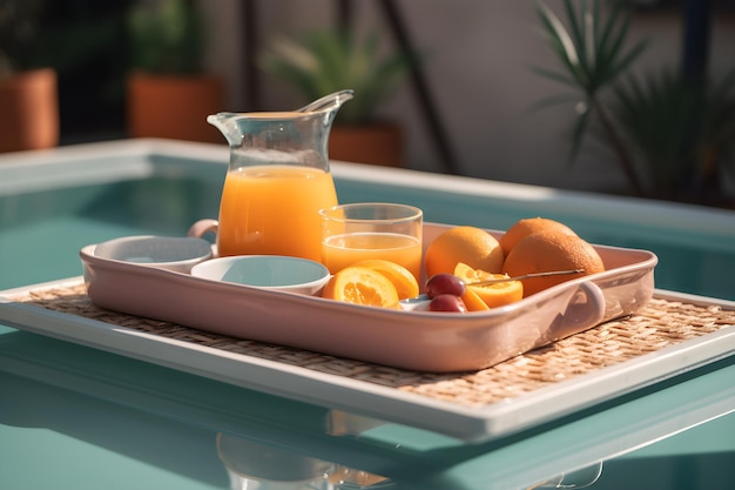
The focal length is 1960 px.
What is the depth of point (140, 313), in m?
1.522
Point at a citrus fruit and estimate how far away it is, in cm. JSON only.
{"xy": [551, 259], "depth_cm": 150.0}
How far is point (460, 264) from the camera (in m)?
1.512
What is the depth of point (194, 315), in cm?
148.0
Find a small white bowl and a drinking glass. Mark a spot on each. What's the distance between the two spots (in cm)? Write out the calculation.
Small white bowl: pixel (267, 273), depth ≈ 152.9 cm
Drinking glass: pixel (372, 235), depth ≈ 153.9 cm
Gap in the image plane ≈ 8.7 cm
Depth gap = 153.9 − 152.9 = 1.0 cm
Total distance = √(gap in the image plane² + depth gap²) = √(8.7² + 1.0²) = 8.8 cm
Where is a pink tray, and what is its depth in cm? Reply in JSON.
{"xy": [376, 322], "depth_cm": 137.5}
